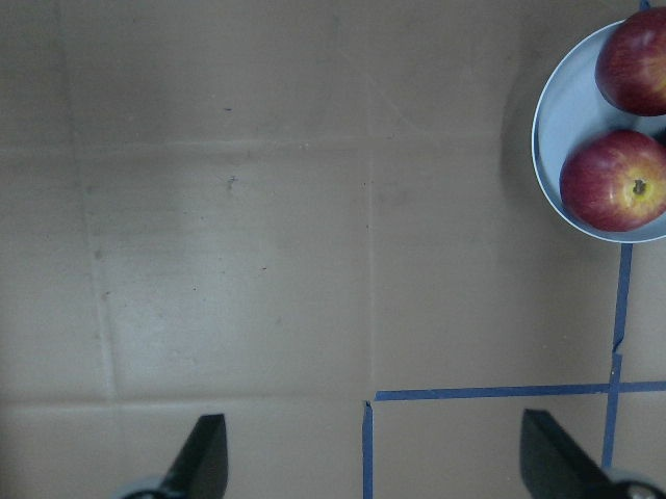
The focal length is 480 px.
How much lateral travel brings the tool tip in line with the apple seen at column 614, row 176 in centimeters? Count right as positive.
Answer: 19.4
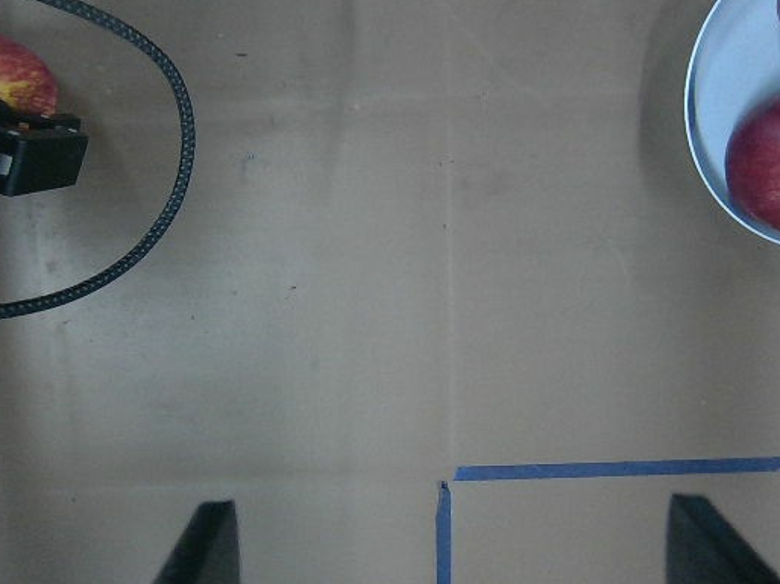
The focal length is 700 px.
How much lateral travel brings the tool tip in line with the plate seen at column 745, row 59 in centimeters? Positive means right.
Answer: 18.9
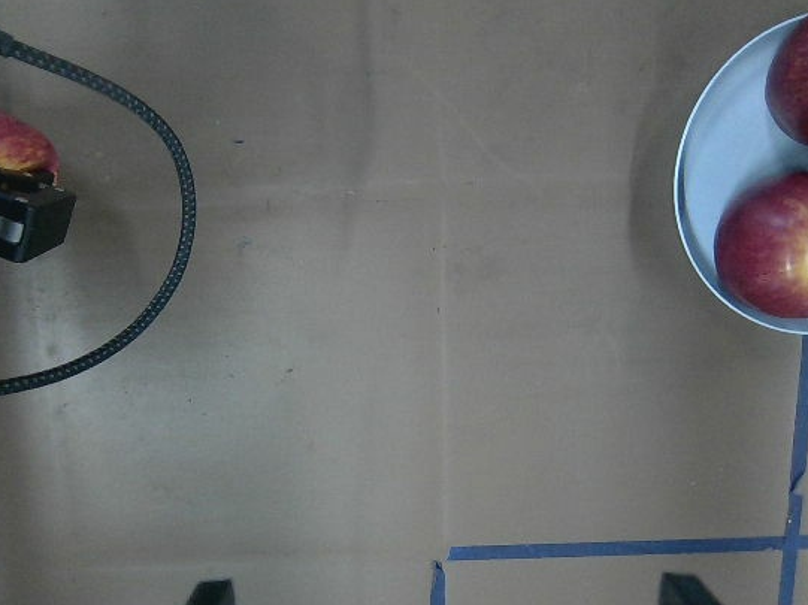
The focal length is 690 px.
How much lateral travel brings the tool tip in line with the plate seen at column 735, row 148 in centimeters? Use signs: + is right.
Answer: 18.9
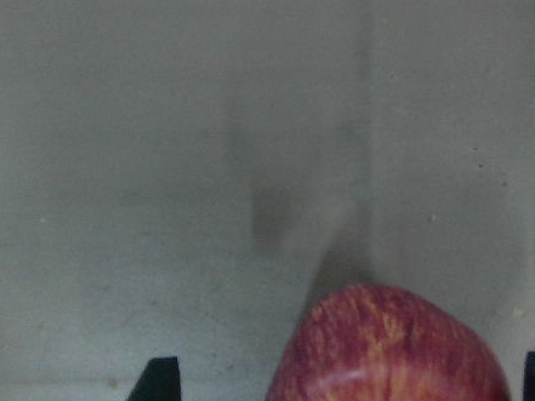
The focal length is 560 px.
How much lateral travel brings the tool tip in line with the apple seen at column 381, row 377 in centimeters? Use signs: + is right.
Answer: 0.5
